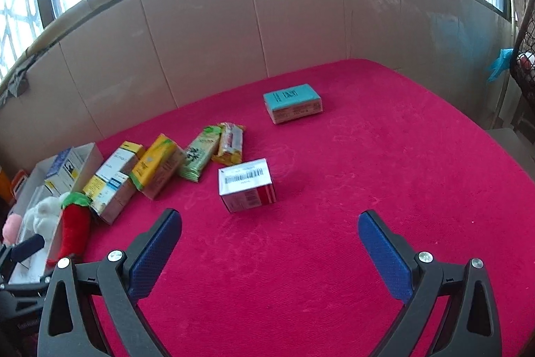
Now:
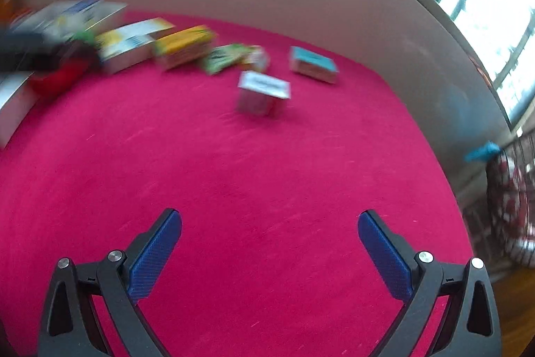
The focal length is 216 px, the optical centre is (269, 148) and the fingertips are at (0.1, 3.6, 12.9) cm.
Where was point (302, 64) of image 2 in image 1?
[279, 112]
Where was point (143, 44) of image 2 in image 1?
[122, 182]
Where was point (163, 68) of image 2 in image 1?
[150, 198]
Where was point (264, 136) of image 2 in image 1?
[269, 230]
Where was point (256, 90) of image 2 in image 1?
[237, 190]
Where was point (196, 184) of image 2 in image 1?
[223, 311]
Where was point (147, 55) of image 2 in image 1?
[131, 190]
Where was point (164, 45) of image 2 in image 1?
[138, 177]
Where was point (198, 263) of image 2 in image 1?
out of view
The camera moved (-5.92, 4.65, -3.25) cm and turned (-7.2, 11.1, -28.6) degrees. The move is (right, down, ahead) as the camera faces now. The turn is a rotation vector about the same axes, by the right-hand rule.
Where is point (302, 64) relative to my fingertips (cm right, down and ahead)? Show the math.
Same point in image 1: (279, 112)
Lens distortion: small
With the camera's turn undone = (279, 112) rotated by (7.2, -11.1, 28.6) degrees = (262, 83)
Disparity in x = 262 - 302 = -40 px
Pixels from centre = 262 - 269 = -7 px
Depth = (focal length * move right - pixels from centre * move ahead) / disparity = (216 * (-5.92) - (-7) * (-3.25)) / (-40) = (-1278.72 - 22.75) / (-40) = -1301.47 / (-40) = 32.5 cm
Right of the camera ≈ 5.2 cm
Down from the camera ≈ -13.5 cm
From the fingertips = (right, down, depth) - fingertips = (5.2, -13.5, 32.5) - (0.1, 3.6, 12.9) = (5.1, -17.1, 19.6) cm
Would closing now pinch that exact spot? no
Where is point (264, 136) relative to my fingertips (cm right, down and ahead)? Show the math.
Same point in image 1: (269, 230)
Lens distortion: small
With the camera's turn undone = (269, 230) rotated by (7.2, -11.1, 28.6) degrees = (196, 183)
Disparity in x = 196 - 264 = -68 px
Pixels from centre = 196 - 269 = -73 px
Depth = (focal length * move right - pixels from centre * move ahead) / disparity = (216 * (-5.92) - (-73) * (-3.25)) / (-68) = (-1278.72 - 237.25) / (-68) = -1515.97 / (-68) = 22.3 cm
Right of the camera = (x - centre x) * depth / focal length = (264 - 269) * 22.3 / 216 = -0.5 cm
Down from the camera = (y - centre y) * depth / focal length = (136 - 148) * 22.3 / 216 = -1.2 cm
From the fingertips = (right, down, depth) - fingertips = (-0.5, -1.2, 22.3) - (0.1, 3.6, 12.9) = (-0.6, -4.8, 9.4) cm
Would closing now pinch that exact spot? no
